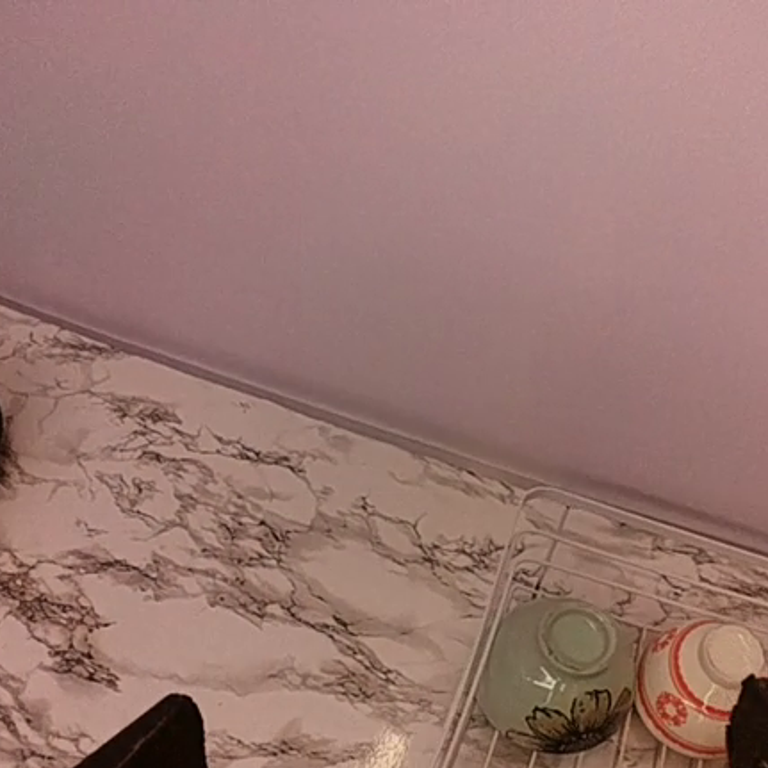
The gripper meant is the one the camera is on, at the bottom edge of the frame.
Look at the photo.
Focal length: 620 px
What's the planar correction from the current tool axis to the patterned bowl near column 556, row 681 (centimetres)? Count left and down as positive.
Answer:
[-6.2, 21.1]
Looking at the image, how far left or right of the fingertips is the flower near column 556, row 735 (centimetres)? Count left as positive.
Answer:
-6.4
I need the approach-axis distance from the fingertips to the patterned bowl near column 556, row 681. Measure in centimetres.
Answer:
18.7
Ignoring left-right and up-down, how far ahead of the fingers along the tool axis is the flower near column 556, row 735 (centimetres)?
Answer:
17.0
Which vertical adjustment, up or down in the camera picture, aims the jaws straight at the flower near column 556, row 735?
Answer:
down
